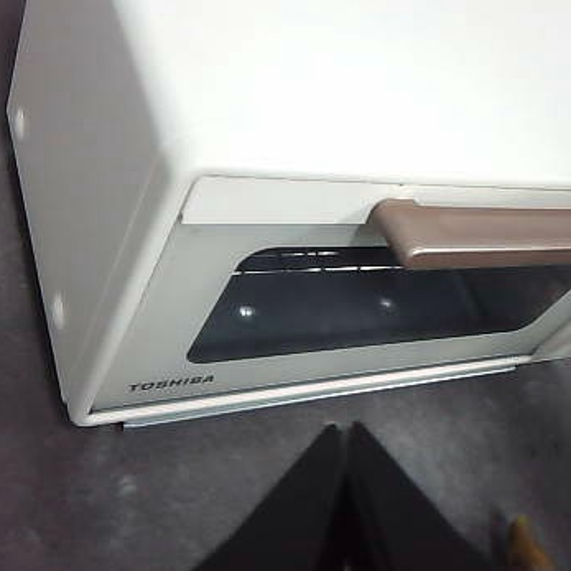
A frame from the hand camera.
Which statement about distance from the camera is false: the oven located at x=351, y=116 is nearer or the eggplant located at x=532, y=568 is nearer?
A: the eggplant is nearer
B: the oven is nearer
A: the eggplant is nearer
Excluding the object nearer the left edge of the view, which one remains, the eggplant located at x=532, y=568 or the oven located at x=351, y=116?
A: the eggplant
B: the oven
A: the eggplant
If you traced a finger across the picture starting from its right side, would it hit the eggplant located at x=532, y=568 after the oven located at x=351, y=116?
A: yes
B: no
B: no
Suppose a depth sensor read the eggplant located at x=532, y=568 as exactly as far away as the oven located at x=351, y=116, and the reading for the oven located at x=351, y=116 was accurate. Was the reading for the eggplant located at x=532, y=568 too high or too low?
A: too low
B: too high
A: too low
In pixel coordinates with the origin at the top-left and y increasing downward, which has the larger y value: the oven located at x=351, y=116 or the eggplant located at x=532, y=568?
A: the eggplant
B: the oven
A: the eggplant
